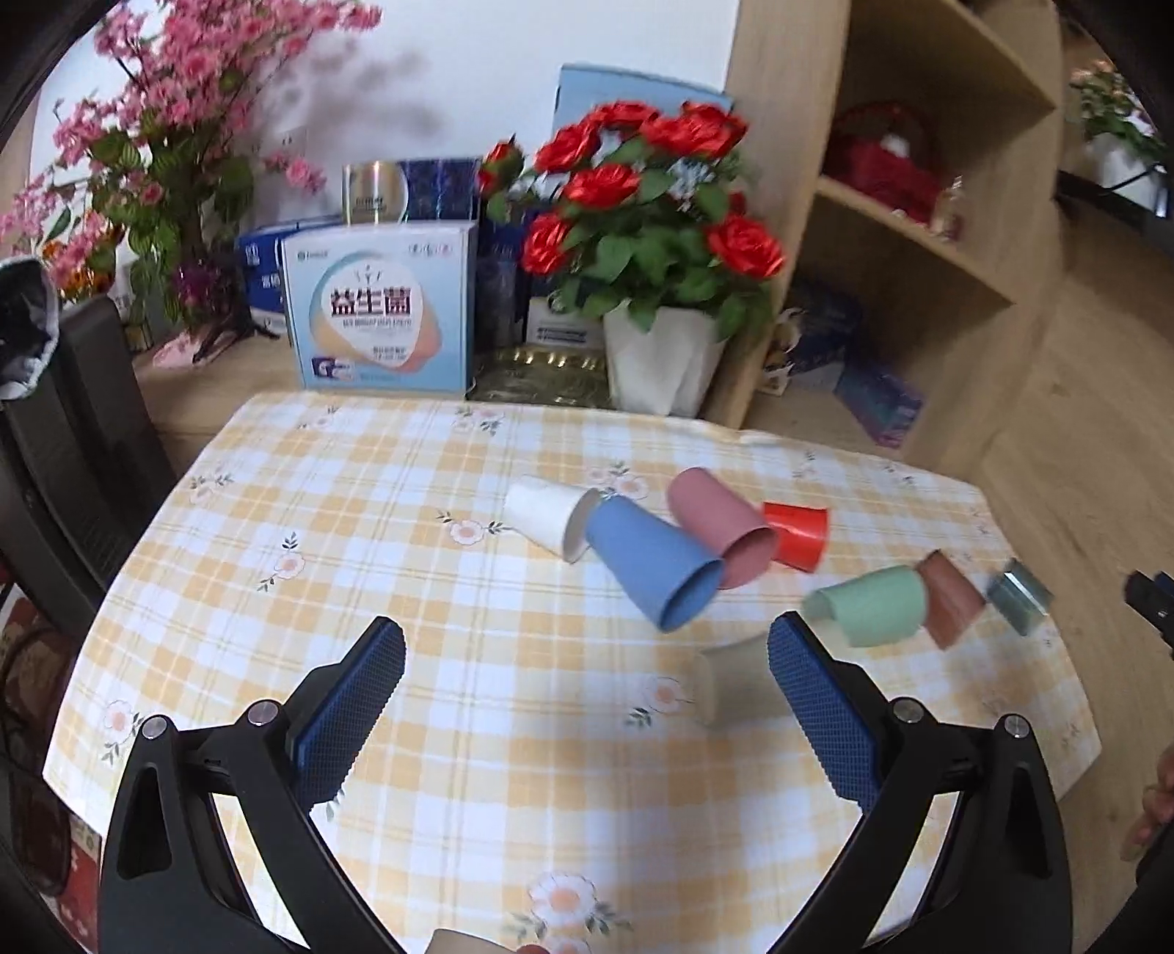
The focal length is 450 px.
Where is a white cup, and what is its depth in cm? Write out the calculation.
Pixel: (544, 511)
Edge pixels: (506, 503), (585, 527)
Size in pixels = sqrt((585 - 506)**2 + (527 - 503)**2) = 83 px
Physical size ~ 7.0 cm
Distance = focal length * physical size / size in pixels = 450 * 7.0 / 83 = 38.0 cm
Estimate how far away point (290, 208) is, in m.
0.641
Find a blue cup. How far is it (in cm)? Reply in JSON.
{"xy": [662, 568], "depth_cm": 31.7}
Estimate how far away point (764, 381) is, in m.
0.751
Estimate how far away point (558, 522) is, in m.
0.356
